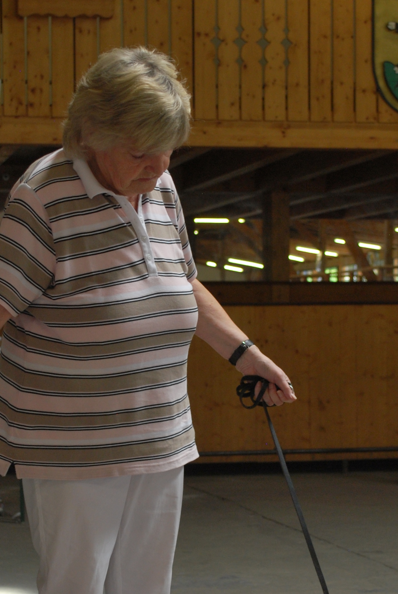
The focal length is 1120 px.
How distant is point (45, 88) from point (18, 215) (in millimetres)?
6639

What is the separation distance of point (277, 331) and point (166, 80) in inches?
322

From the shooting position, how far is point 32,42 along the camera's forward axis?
872 centimetres

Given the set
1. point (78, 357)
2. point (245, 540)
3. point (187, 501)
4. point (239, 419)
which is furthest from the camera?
point (239, 419)

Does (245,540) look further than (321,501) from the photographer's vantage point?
No

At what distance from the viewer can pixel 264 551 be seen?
239 inches

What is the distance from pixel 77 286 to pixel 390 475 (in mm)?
8211

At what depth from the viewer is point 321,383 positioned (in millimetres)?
10467

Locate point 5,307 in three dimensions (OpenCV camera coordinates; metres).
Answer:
(-0.39, 0.02, 2.23)

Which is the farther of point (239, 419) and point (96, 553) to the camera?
point (239, 419)

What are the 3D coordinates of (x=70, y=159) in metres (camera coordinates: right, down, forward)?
(-0.27, -0.28, 2.35)

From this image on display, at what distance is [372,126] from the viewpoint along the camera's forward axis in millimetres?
9241

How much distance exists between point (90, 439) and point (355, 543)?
433 centimetres

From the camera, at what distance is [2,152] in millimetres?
9462

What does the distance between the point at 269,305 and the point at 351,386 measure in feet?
3.63

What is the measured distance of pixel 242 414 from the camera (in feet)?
33.9

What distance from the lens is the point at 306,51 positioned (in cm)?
917

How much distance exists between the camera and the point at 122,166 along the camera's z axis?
2.32m

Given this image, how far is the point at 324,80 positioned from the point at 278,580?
16.5 ft

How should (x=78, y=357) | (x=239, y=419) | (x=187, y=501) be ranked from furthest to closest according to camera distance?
(x=239, y=419) → (x=187, y=501) → (x=78, y=357)

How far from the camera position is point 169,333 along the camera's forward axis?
2375 mm

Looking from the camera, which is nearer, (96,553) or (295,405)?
(96,553)

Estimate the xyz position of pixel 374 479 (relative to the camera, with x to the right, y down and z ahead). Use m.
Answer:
(1.54, 1.60, 9.78)
